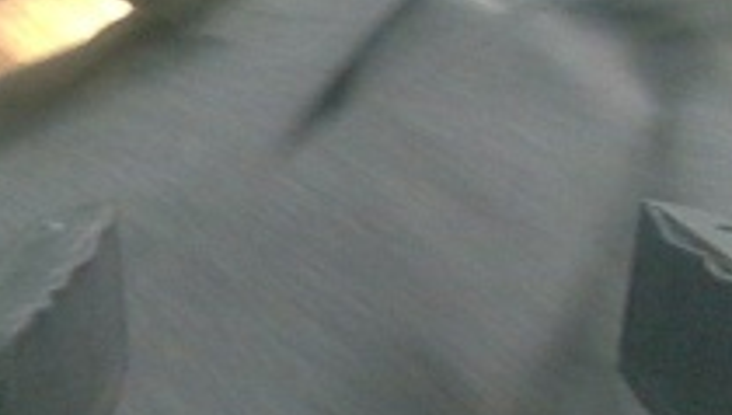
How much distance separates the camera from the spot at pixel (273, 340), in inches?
Around 8in.
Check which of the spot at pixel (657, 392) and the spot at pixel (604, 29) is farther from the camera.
The spot at pixel (604, 29).
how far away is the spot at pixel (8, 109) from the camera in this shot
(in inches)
Around 10in.
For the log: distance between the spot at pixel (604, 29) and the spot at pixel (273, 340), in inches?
Around 7in.
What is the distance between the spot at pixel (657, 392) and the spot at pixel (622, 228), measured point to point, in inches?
Around 6in.
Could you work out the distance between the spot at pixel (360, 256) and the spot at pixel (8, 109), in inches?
Around 5in.
